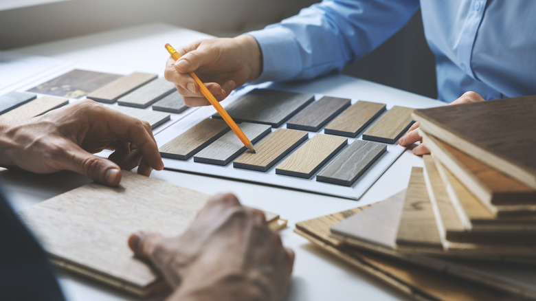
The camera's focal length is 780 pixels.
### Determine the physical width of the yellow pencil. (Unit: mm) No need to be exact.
8

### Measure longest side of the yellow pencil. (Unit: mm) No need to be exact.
175

